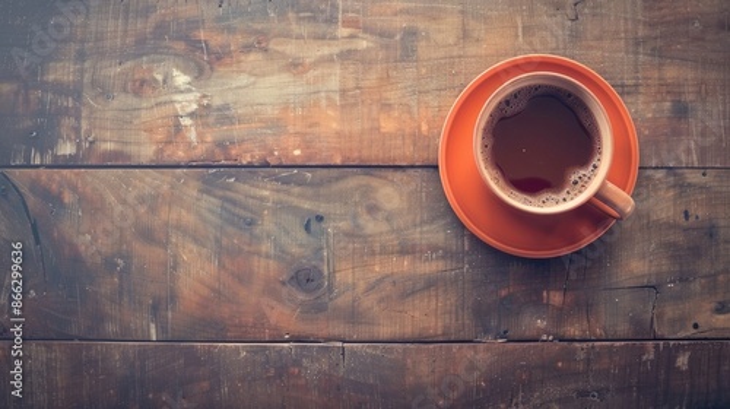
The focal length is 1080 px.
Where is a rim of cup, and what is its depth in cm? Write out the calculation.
Position in the image: (599, 123)
Opposite edges: (507, 81), (590, 197)
Apparent size = sqrt((590 - 507)**2 + (197 - 81)**2) = 143 px
True size ~ 9.7 cm
Depth = focal length * true size / apparent size = 1080 * 9.7 / 143 = 73.3 cm
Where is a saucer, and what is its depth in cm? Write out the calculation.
Position in the image: (492, 206)
Opposite edges: (495, 247), (574, 62)
Apparent size = sqrt((574 - 495)**2 + (247 - 62)**2) = 201 px
True size ~ 14.5 cm
Depth = focal length * true size / apparent size = 1080 * 14.5 / 201 = 77.9 cm
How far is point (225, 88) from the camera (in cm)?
81.4
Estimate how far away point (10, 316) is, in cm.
81.9
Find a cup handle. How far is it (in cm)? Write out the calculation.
Position in the image: (613, 200)
Opposite edges: (597, 192), (631, 212)
Apparent size = sqrt((631 - 597)**2 + (212 - 192)**2) = 39 px
True size ~ 2.6 cm
Depth = focal length * true size / apparent size = 1080 * 2.6 / 39 = 72.0 cm
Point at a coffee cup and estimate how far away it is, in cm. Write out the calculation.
Position in the image: (548, 146)
Opposite edges: (492, 94), (624, 218)
Apparent size = sqrt((624 - 492)**2 + (218 - 94)**2) = 181 px
True size ~ 12.8 cm
Depth = focal length * true size / apparent size = 1080 * 12.8 / 181 = 76.4 cm
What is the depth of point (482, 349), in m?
0.813
